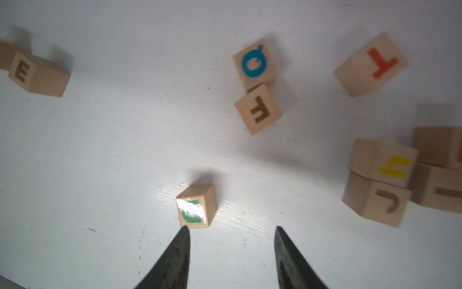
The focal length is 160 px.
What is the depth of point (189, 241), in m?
0.093
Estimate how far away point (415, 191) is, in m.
0.129
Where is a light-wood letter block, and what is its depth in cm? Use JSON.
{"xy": [254, 62], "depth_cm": 13.4}
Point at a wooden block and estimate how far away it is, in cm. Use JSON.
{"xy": [379, 61], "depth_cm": 12.2}
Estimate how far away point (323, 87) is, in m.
0.155
